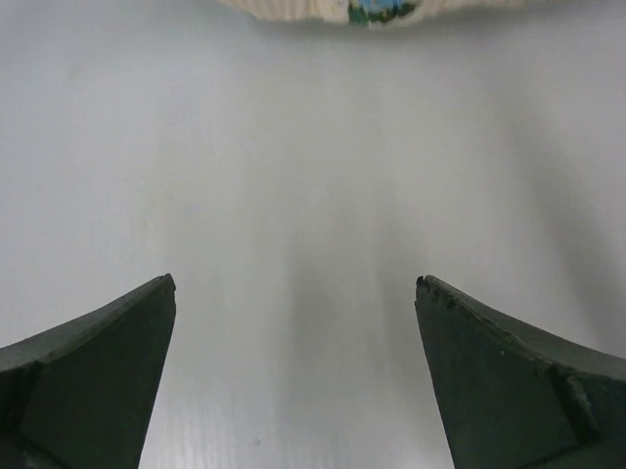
I want to know how far point column 481, row 428 is from the camera. Report lengths in cm. Roughly 9.8 cm.
I want to know how far point column 59, row 76 is from the camera. Report lengths in cm. Roughly 31.7 cm.
I want to know how far point column 596, row 145 is from the camera. Report lengths in cm. Roughly 25.2 cm.
